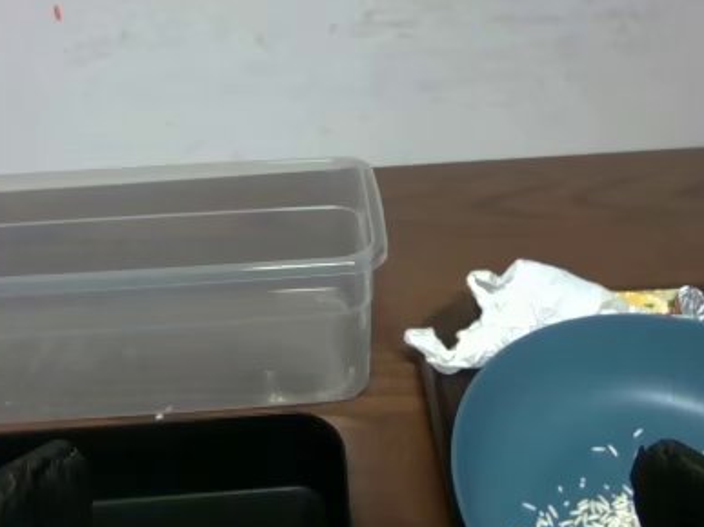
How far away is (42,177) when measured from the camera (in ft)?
1.32

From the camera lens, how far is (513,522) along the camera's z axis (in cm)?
25.6

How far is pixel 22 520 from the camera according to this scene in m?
0.08

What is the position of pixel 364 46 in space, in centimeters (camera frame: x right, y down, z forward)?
(1.2, -20.8, 56.4)

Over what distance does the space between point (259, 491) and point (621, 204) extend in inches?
16.20

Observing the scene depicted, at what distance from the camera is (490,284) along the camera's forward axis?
37.6cm

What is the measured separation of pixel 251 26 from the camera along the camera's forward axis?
0.55 metres

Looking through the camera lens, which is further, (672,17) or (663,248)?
(672,17)

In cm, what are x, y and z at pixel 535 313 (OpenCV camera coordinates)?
(11.2, 3.0, 35.8)

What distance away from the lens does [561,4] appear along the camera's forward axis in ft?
1.82

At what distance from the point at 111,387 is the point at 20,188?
0.16 meters

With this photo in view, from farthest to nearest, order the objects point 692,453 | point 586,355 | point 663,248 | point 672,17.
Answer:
1. point 672,17
2. point 663,248
3. point 586,355
4. point 692,453

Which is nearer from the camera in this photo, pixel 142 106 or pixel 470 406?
pixel 470 406

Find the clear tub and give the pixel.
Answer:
[84, 291]

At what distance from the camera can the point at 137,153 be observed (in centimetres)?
60.3

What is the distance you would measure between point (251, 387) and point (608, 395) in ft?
0.63

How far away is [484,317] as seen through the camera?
1.189 ft

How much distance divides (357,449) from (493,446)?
2.88 inches
